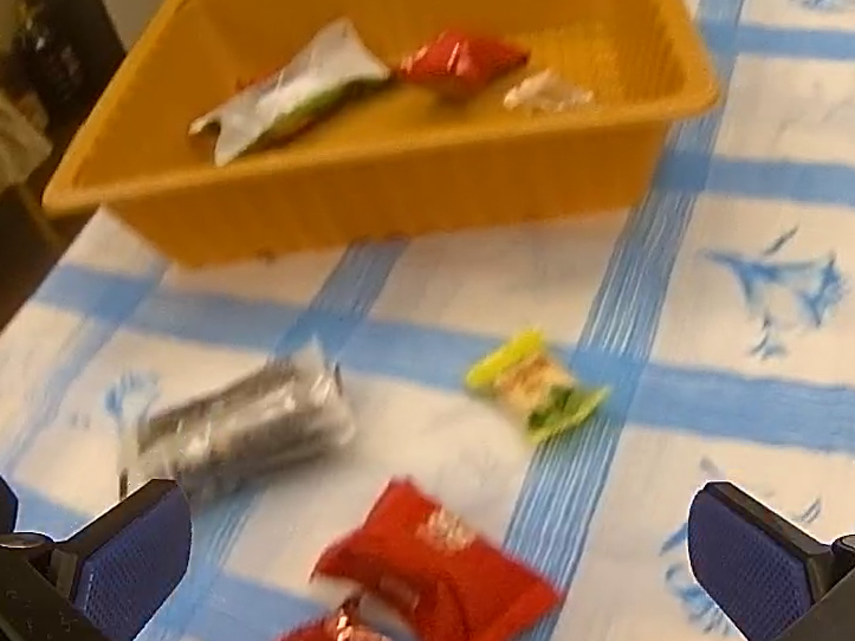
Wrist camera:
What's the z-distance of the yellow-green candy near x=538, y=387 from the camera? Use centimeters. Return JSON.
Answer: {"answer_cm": 29.1}
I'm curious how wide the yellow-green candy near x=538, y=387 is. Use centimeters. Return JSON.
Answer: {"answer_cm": 2.6}
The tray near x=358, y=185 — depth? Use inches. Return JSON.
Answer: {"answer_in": 13.6}
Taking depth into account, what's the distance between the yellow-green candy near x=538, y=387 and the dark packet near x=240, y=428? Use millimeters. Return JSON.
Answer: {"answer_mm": 101}
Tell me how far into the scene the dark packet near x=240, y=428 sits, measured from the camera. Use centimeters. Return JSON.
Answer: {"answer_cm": 29.1}
